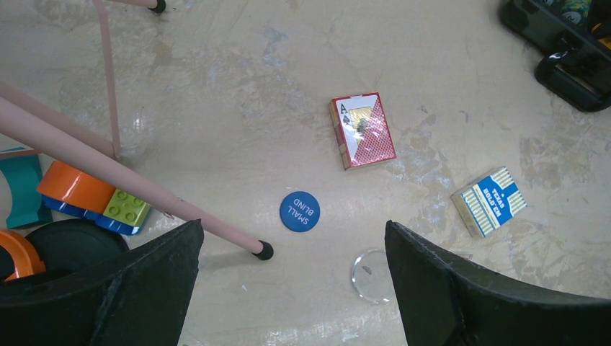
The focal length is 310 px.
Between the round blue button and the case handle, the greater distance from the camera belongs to the case handle.
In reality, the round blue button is 0.047 m wide.
